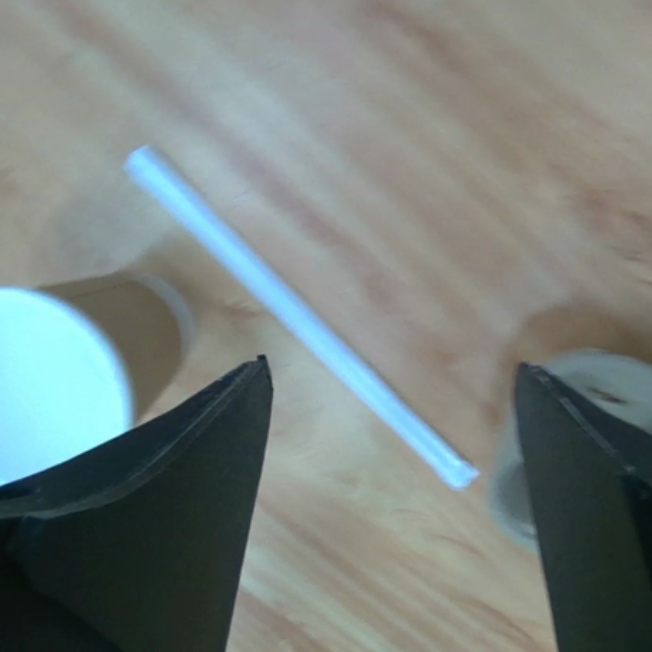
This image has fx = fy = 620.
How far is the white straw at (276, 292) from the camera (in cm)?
31.9
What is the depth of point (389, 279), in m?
0.307
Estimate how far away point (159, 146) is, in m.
0.301
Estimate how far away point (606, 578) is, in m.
0.086
